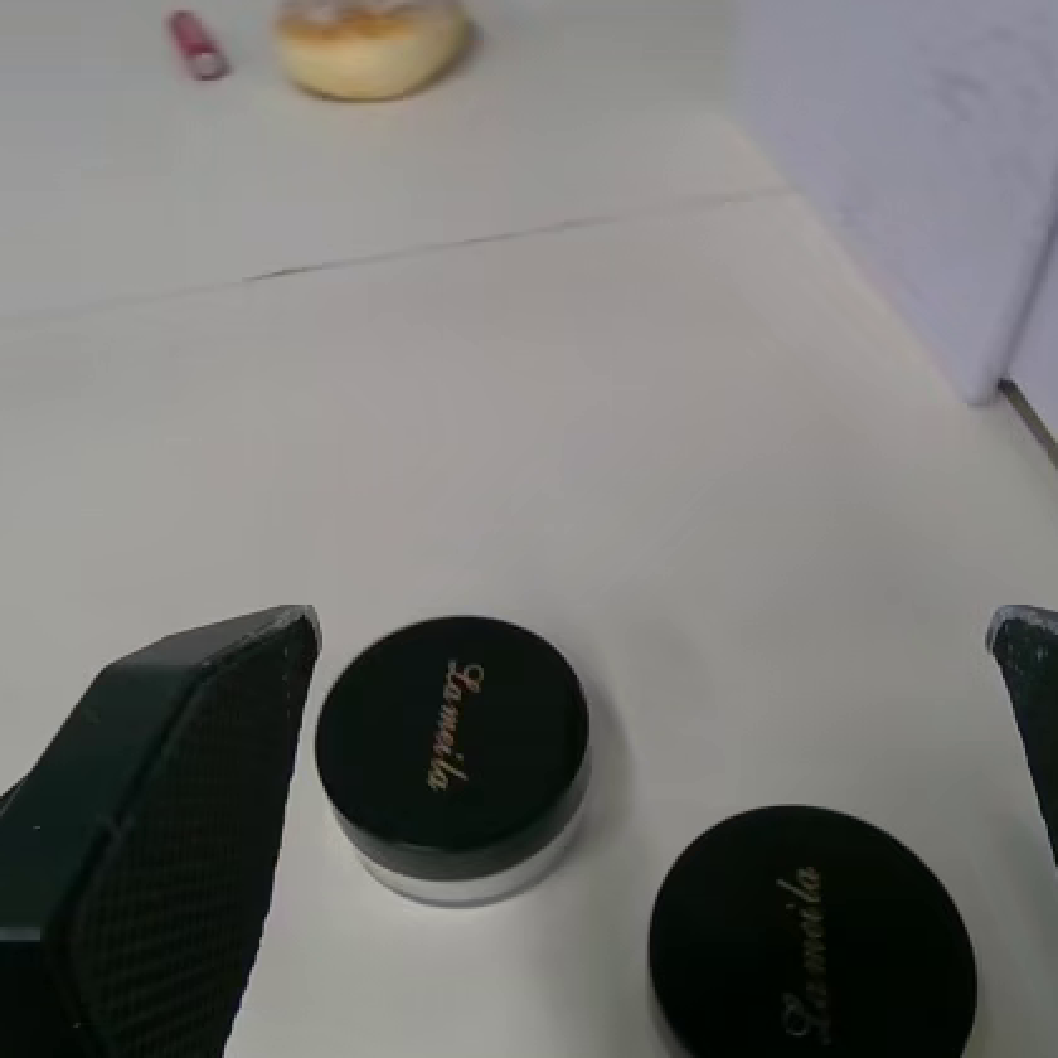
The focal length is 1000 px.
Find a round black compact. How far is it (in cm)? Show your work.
Pixel: (454, 772)
Edges: (452, 618), (452, 903)
Apparent span = 903 - 618 = 285 px
Actual span: about 5.7 cm
Distance = focal length * actual span / apparent span = 1000 * 5.7 / 285 = 20.0 cm
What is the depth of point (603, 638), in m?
0.240
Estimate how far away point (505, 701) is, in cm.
20.0
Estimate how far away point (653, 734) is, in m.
0.221
